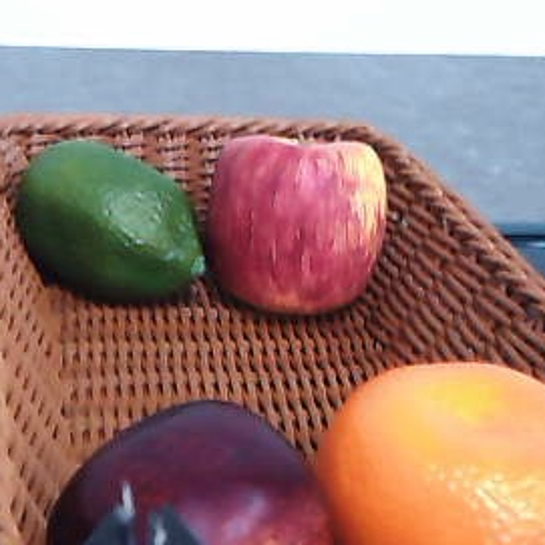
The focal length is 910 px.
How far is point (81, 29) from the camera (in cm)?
71.0
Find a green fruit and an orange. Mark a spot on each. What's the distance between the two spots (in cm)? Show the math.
Green fruit: at (105, 220), depth: about 34.8 cm
Orange: at (471, 481), depth: about 21.7 cm
Difference in the image plane: about 12.0 cm
Depth difference = 34.8 - 21.7 = 13.1 cm
Straight-line distance = sqrt(difference in the image plane^2 + depth difference^2) = sqrt(12.0^2 + 13.1^2) = 17.8 cm
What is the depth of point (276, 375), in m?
0.34
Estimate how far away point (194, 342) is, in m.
0.36
